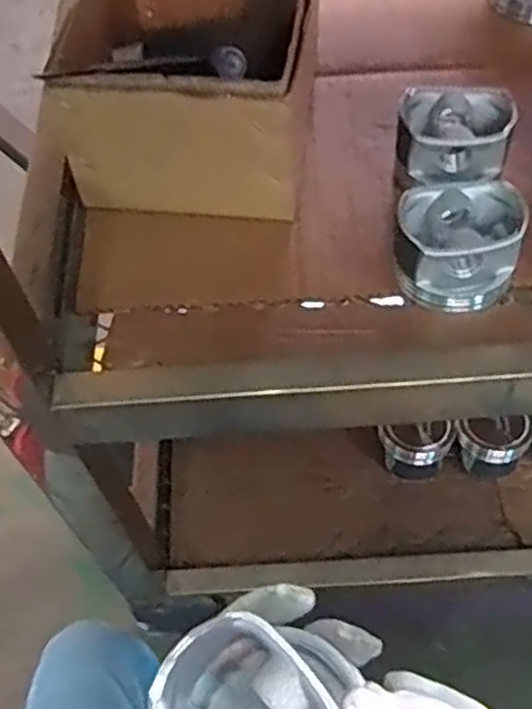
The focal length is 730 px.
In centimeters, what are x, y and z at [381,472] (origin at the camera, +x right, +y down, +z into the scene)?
(11.8, 12.3, 73.2)

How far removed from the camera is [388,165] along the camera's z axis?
1.807 feet

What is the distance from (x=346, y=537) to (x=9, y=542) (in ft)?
2.50

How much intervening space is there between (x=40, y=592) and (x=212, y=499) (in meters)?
0.59

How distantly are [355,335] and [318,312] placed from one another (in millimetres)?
39

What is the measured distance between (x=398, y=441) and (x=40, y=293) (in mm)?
382

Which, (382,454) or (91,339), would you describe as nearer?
(91,339)

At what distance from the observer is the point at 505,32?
66.0 centimetres

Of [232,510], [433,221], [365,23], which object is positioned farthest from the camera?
[232,510]

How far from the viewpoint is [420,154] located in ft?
1.69

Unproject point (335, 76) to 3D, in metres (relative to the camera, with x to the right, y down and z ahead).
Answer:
(0.057, -0.213, 0.624)

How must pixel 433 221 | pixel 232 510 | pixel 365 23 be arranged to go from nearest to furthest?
pixel 433 221, pixel 365 23, pixel 232 510

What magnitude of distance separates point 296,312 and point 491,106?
7.68 inches

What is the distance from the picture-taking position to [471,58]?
25.57 inches

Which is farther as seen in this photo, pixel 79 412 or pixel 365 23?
pixel 365 23

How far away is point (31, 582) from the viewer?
3.925 feet

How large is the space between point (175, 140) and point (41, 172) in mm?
94

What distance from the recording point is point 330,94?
2.021ft

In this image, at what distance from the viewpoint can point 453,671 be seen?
3.606ft

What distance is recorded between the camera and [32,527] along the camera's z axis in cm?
124.3

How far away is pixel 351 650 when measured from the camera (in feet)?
0.89

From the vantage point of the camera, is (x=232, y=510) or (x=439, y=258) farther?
(x=232, y=510)

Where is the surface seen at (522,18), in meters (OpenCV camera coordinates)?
(0.217, -0.275, 0.663)
